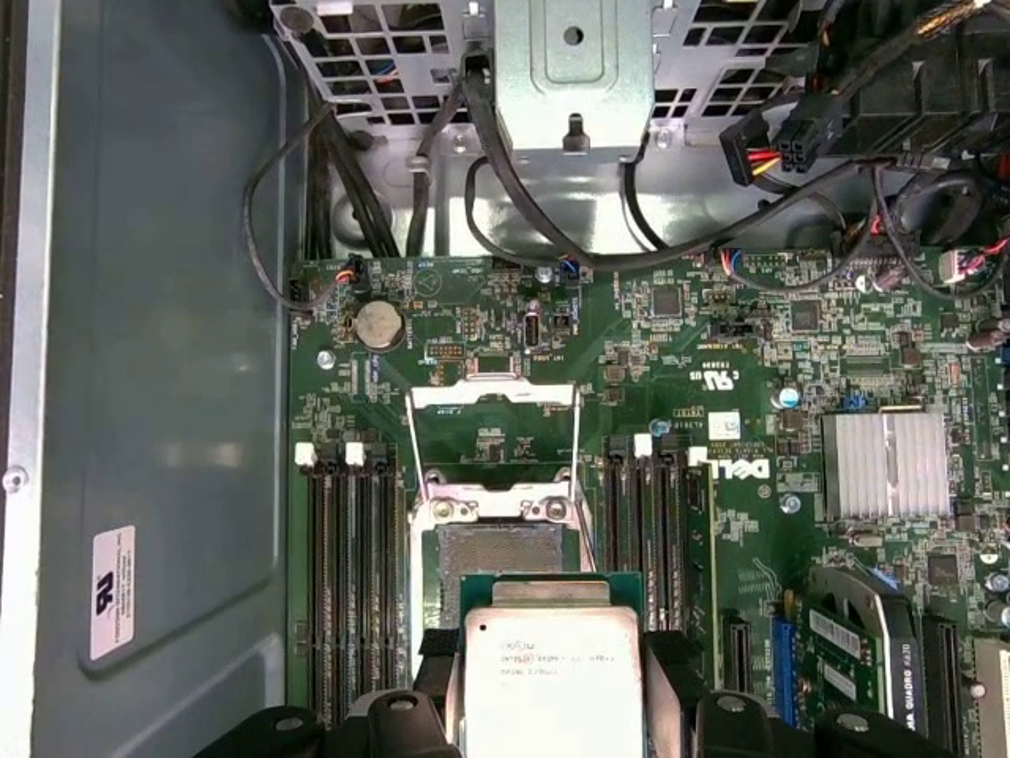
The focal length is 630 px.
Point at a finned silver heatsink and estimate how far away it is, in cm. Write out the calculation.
Location: (886, 458)
Opposite edges: (826, 467), (945, 463)
Size in the image = sqrt((945 - 826)^2 + (467 - 463)^2) = 119 px
True size ≈ 4.6 cm
Depth = focal length * true size / size in the image = 630 * 4.6 / 119 = 24.4 cm
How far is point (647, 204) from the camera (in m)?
0.28
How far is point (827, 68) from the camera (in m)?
0.19
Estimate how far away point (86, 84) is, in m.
0.15
